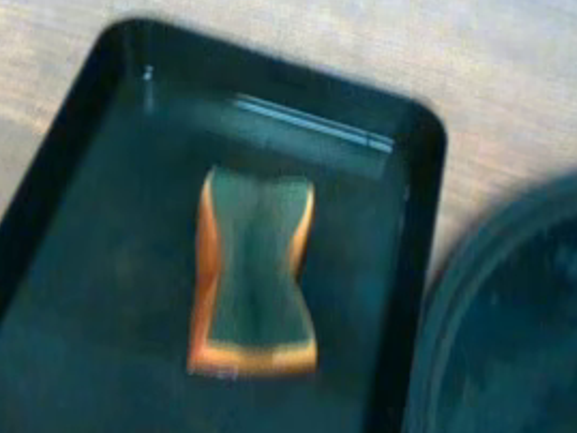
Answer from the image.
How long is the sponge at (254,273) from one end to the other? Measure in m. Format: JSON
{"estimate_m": 0.097}
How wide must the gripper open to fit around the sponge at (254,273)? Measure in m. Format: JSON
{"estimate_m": 0.049}
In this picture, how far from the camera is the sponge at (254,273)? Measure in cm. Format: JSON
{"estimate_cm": 31.6}
